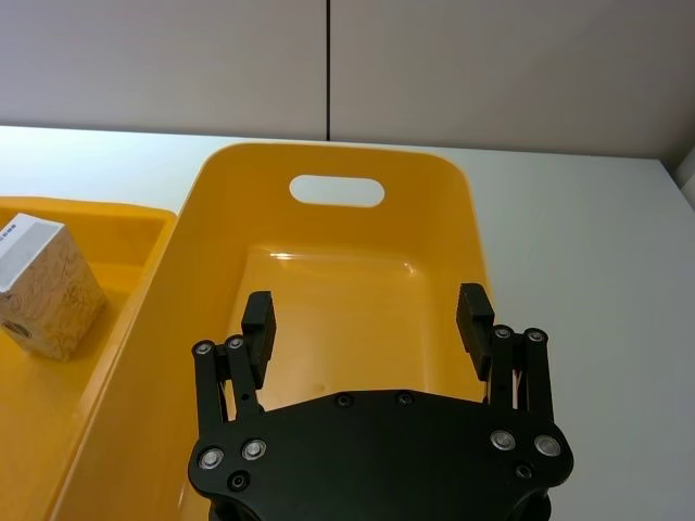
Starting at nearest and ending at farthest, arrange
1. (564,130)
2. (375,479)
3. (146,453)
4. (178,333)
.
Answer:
(375,479) < (146,453) < (178,333) < (564,130)

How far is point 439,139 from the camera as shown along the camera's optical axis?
1.603ft

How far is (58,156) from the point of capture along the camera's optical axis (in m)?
0.483

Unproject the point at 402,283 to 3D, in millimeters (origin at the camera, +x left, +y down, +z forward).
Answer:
(-48, 22, 393)

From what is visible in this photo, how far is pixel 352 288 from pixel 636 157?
1.171 ft

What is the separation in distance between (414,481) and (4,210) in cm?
37.5

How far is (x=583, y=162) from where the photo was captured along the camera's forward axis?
479mm

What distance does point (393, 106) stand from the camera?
466 millimetres

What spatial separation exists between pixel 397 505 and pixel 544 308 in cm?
30.9

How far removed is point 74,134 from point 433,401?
561 millimetres

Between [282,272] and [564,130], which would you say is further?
[564,130]

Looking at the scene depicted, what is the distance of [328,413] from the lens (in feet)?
0.393

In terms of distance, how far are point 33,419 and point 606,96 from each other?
1.859 ft

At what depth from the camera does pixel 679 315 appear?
1.200ft

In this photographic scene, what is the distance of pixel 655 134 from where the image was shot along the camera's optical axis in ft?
1.468

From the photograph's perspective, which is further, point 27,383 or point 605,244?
point 605,244

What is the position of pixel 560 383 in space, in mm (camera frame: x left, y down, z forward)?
(-161, 95, 323)

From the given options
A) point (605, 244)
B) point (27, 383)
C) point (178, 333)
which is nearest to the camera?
point (178, 333)

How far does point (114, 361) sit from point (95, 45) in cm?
39.7

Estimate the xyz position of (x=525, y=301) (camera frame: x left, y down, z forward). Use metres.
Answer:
(-0.152, 0.036, 0.368)

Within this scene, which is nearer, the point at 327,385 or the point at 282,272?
the point at 327,385

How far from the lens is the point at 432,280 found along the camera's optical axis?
1.250ft

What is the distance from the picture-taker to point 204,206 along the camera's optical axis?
0.314 m
